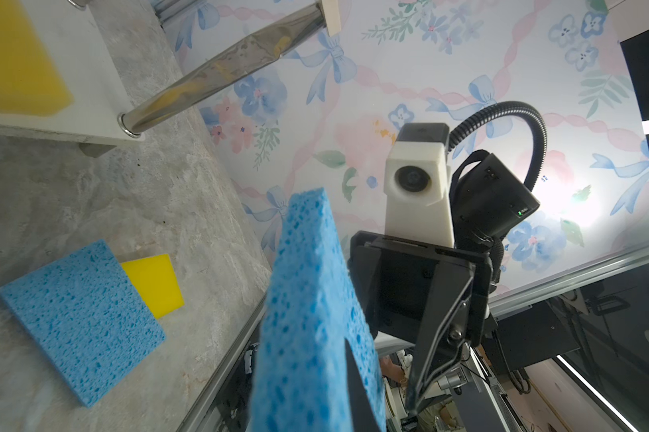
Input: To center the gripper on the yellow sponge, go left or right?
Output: Left
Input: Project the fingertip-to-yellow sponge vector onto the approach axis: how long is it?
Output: 8 in
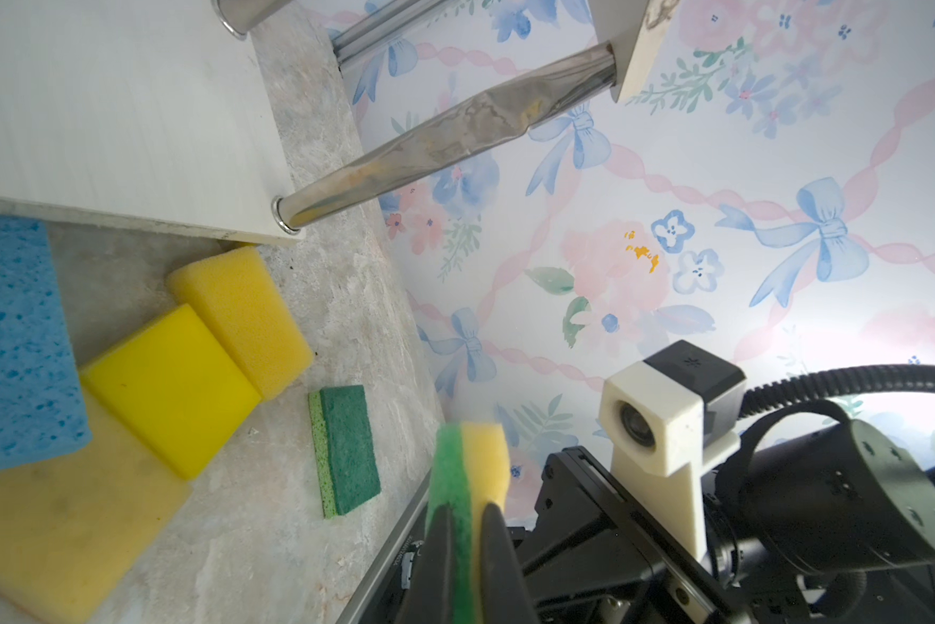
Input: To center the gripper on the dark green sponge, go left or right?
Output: Left
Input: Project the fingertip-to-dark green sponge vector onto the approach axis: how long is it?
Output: 8 in
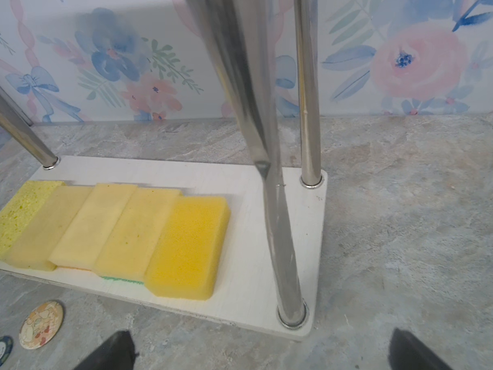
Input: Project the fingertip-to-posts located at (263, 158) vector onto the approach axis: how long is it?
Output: 1 in
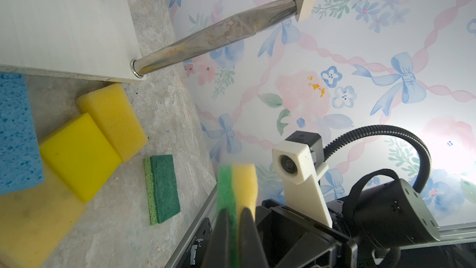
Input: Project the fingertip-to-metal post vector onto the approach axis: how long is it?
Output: 10 in
